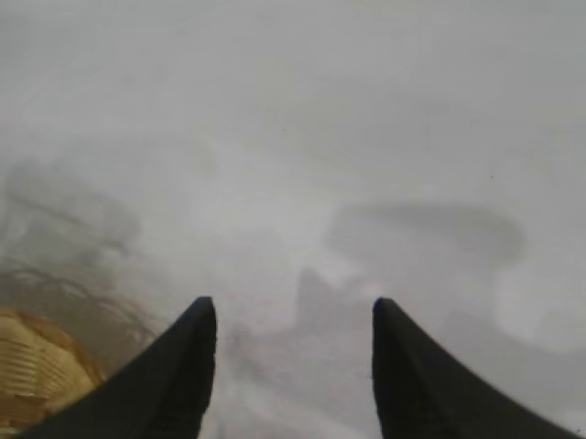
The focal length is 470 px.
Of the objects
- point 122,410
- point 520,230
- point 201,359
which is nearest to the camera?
point 122,410

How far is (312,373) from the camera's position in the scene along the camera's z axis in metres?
0.216

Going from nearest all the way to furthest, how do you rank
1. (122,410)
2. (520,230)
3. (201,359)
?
(122,410) < (201,359) < (520,230)

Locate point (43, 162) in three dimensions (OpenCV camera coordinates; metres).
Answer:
(-0.148, -0.028, 0.278)

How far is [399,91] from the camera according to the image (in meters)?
0.227

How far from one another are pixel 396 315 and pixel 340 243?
11.3 cm

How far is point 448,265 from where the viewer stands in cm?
20.8

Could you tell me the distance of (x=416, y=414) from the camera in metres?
0.087

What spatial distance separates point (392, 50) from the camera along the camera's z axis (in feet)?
0.760

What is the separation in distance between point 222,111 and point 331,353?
13.6 cm

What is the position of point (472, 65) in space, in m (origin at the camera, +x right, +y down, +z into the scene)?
(0.082, -0.067, 0.220)

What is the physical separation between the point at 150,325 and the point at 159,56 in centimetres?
15.0

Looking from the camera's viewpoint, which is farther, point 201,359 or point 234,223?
point 234,223

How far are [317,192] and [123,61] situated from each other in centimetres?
14.3

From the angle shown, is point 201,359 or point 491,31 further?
point 491,31

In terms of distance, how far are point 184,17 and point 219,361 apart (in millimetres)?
190

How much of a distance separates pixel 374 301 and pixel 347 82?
4.25 inches

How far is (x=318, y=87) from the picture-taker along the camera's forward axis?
23.9 cm

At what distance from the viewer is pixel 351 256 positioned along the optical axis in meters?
0.220

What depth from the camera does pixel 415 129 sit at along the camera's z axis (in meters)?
0.222

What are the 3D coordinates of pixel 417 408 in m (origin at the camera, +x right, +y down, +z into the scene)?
(0.022, 0.036, 0.086)

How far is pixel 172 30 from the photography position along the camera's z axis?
271 millimetres
